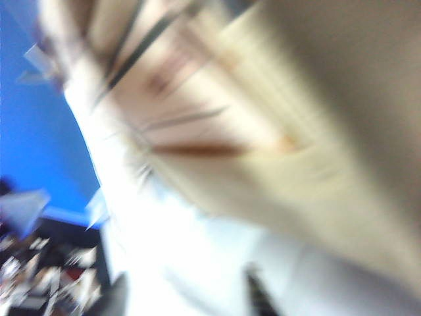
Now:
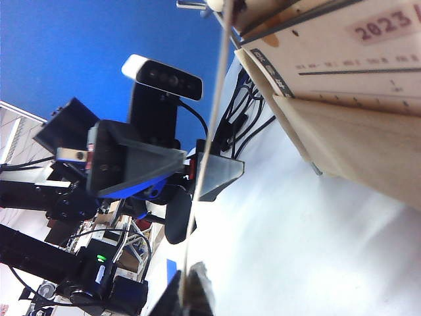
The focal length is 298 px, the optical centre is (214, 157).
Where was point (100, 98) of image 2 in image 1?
out of view
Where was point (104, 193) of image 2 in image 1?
moved
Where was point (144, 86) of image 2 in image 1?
moved
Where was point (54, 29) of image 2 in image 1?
out of view
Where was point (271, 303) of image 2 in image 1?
out of view
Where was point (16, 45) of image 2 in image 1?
out of view
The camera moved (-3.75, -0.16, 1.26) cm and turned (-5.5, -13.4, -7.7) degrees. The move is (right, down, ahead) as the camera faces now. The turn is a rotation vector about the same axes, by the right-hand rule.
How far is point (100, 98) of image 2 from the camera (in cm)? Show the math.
In image 1: out of view, so can't triangulate
Depth ≈ 53.7 cm
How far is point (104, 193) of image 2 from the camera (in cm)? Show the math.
In image 1: it moved, so can't triangulate
Depth ≈ 21.7 cm
